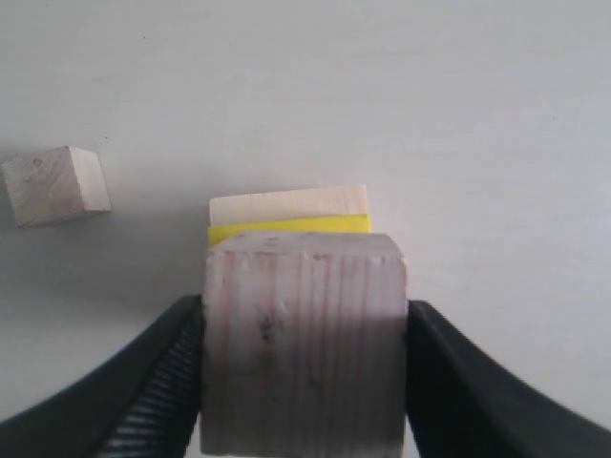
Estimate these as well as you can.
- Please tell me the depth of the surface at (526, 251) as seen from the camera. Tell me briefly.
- The camera is 0.315 m from the surface at (526, 251).
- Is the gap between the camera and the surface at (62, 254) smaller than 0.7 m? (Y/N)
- Y
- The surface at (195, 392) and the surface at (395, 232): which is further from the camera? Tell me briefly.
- The surface at (395, 232) is further.
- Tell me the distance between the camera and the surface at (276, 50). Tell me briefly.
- It's roughly 0.308 m from the lens.
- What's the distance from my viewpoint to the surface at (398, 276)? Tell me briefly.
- About 0.105 m from the camera.
